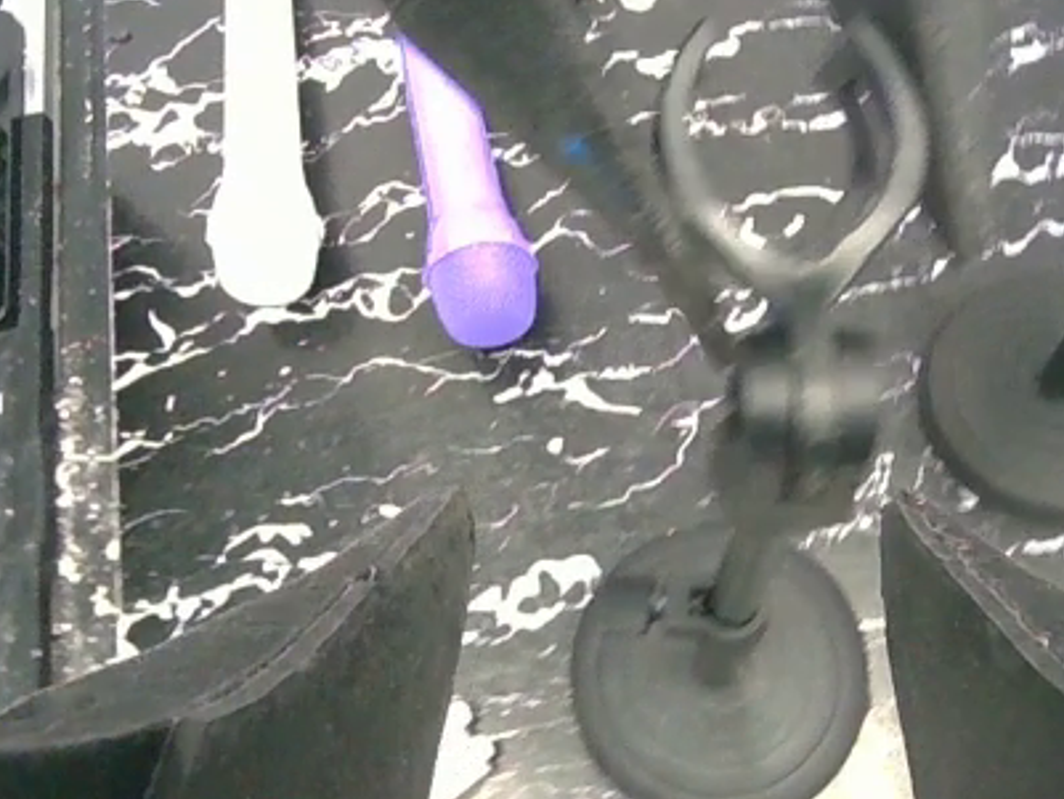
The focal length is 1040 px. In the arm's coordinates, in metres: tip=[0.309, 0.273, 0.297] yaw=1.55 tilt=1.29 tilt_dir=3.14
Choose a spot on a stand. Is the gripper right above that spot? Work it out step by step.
Stand: at (720, 683)
Where the gripper would land: (727, 727)
Error right in the picture ≈ -0.002 m
Error up in the picture ≈ 0.016 m
Picture right, in the arm's axes = (cos(yaw), sin(yaw)) = (cos(1.55), sin(1.55)) = (0.021, 1.000)
Picture up, in the arm's axes = (-sin(yaw), cos(yaw)) = (-1.000, 0.021)
Move = error right · picture right + error up · picture up = -0.002 · (0.021, 1.000) + 0.016 · (-1.000, 0.021) = (-0.016, -0.002) m
Goal = tip + move = (0.309, 0.273) + (-0.016, -0.002) = (0.293, 0.271) m
Length of the move = √((-0.016)² + (-0.002)²) = 0.016 m
Lined up (within 0.02 m)? 0.016 < 0.02, so yes
